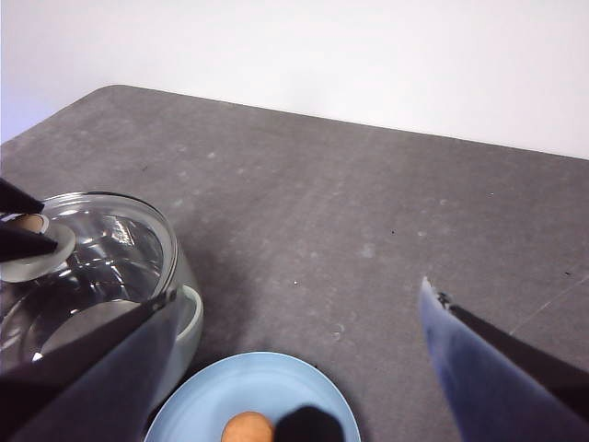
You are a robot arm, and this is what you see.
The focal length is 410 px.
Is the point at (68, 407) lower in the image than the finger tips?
yes

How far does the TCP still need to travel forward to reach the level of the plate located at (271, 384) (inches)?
9.0 in

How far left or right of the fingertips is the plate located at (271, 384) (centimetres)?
3.2 cm left

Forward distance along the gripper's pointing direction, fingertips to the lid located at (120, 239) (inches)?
12.7 in

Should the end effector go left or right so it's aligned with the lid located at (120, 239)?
left

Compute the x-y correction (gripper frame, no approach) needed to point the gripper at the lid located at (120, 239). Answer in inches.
8.2 in left, 4.8 in down

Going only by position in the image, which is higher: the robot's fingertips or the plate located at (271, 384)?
the robot's fingertips

